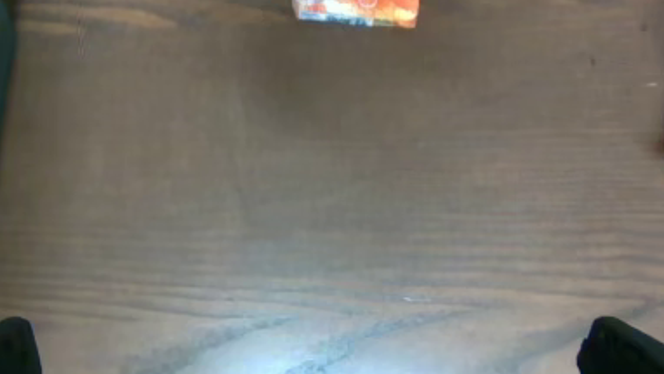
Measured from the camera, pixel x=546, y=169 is 34.3 cm away.
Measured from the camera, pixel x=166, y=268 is 33.9 cm away.
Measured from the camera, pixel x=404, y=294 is 33.9 cm away.
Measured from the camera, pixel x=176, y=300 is 33.8 cm away.
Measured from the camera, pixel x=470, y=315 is 33.9 cm away.
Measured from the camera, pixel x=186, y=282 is 33.9 cm away.
